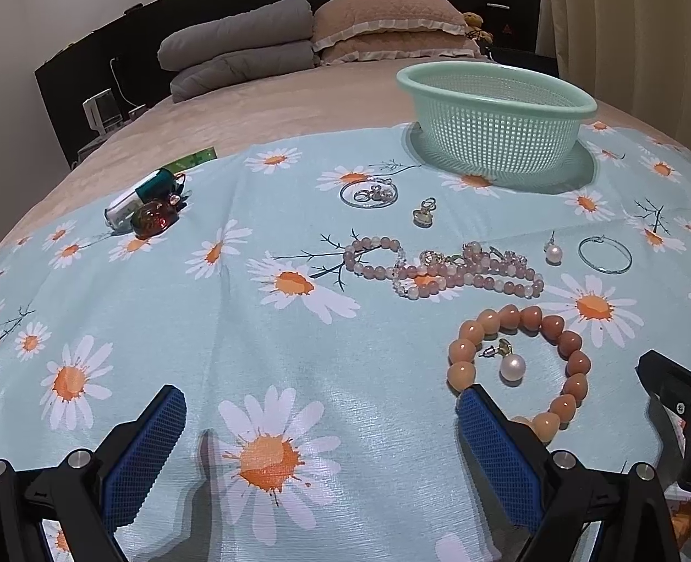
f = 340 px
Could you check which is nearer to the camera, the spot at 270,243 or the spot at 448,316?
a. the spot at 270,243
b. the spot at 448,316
b. the spot at 448,316
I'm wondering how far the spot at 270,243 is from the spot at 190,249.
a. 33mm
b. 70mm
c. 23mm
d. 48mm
b. 70mm
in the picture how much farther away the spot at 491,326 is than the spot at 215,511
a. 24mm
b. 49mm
b. 49mm
